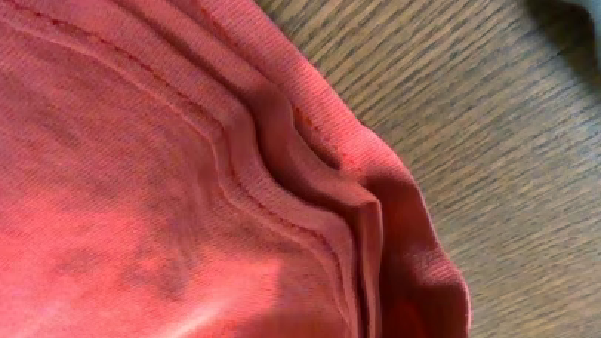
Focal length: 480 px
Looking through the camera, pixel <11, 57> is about 11 cm away.
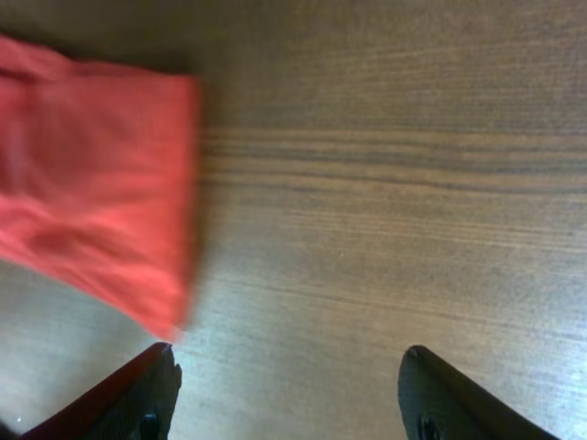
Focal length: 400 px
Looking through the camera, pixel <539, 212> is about 19 cm away.
